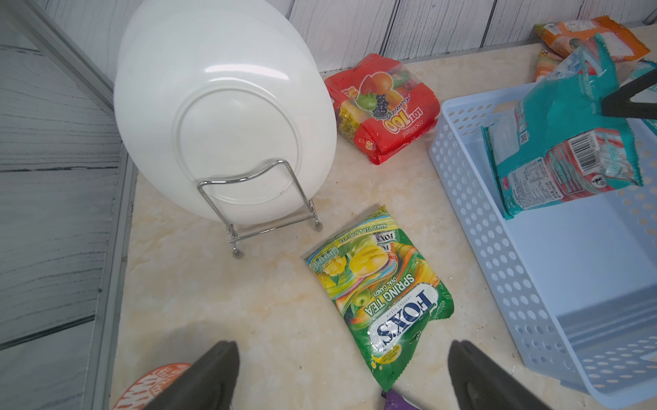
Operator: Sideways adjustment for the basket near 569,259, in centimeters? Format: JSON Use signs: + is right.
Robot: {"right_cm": 31.6}
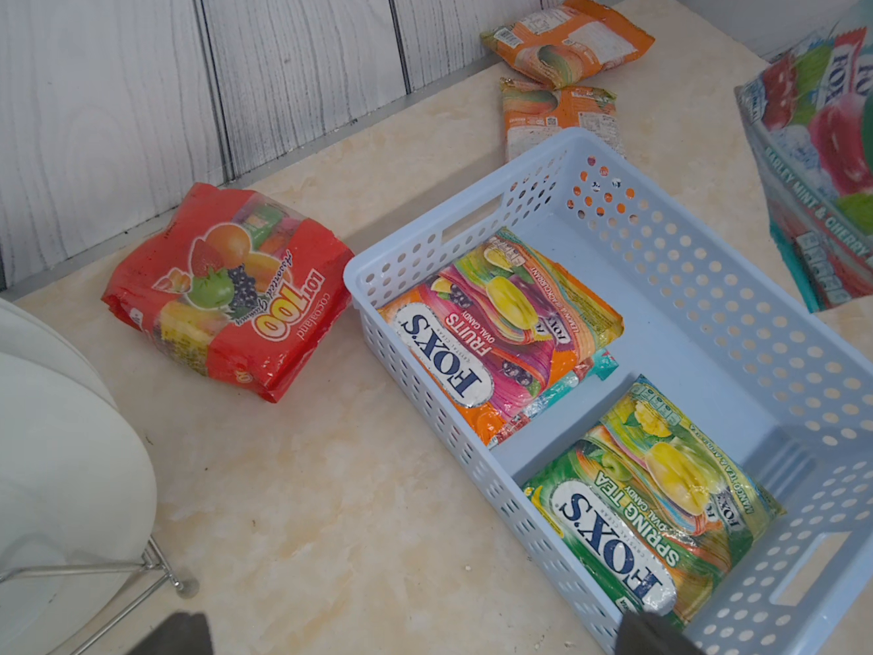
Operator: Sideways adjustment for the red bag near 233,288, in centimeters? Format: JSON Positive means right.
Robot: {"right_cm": -12.5}
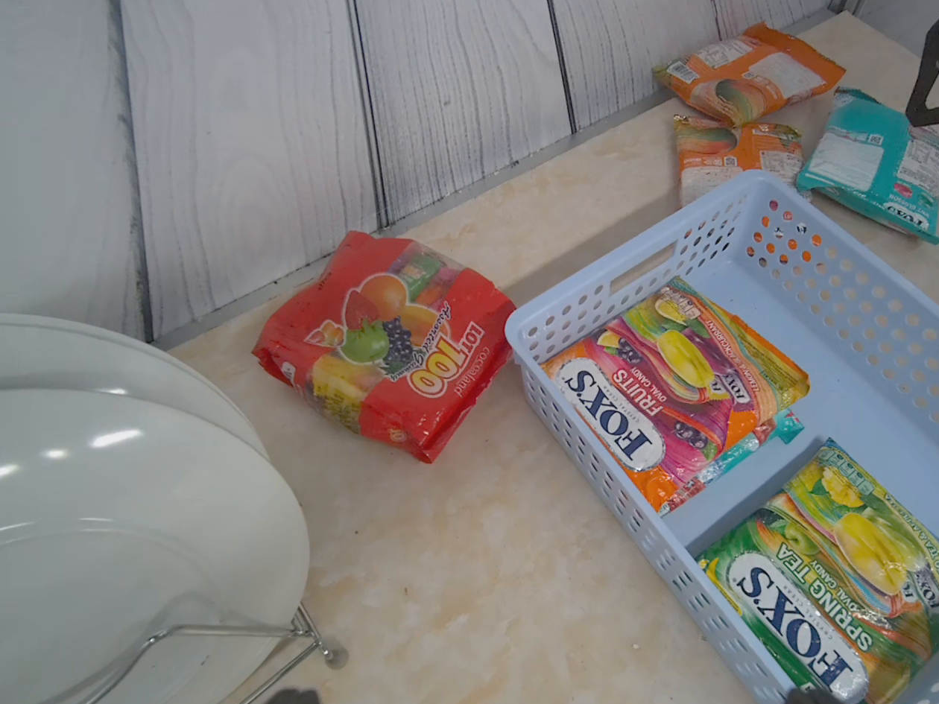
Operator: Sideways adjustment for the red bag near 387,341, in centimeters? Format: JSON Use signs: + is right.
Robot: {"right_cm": -10.6}
